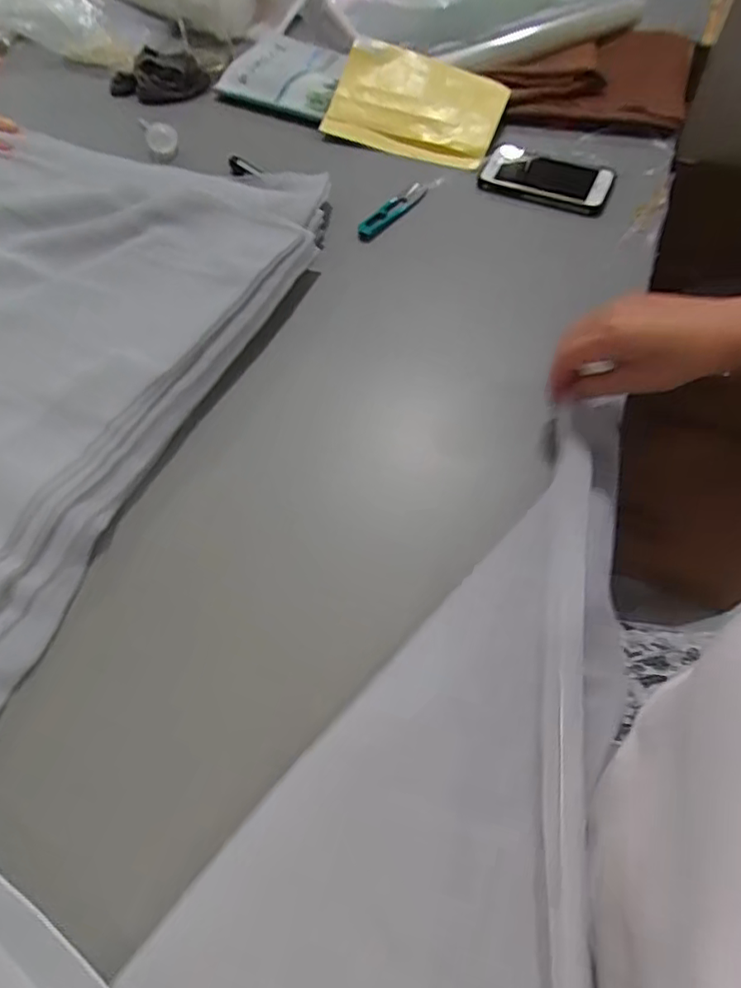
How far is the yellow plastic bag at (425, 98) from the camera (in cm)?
69.0
